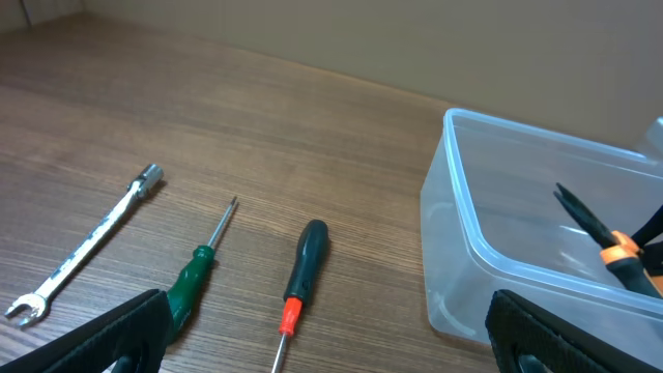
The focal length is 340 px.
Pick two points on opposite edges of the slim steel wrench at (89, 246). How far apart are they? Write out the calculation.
Real span ~ 13.6 cm
Edges: (29, 308), (163, 172)
Apparent span = sqrt((163 - 29)**2 + (308 - 172)**2) = 191 px
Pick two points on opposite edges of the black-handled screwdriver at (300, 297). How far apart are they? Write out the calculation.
Real span ~ 1.9 cm
Edges: (284, 293), (310, 300)
Apparent span = sqrt((310 - 284)**2 + (300 - 293)**2) = 27 px
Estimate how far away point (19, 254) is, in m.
0.229
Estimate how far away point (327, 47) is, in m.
0.562
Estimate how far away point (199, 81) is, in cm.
46.7
